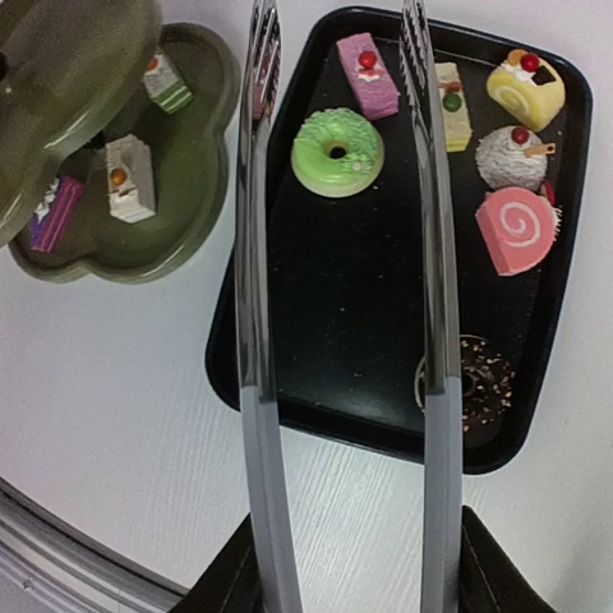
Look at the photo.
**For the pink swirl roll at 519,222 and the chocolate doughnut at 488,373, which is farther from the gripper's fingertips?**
The pink swirl roll.

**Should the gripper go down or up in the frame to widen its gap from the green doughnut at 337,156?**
Down.

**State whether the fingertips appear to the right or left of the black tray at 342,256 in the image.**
Right.

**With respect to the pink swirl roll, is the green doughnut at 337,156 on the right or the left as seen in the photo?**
Left.

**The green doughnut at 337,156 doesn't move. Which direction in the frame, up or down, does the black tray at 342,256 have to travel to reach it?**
Up.

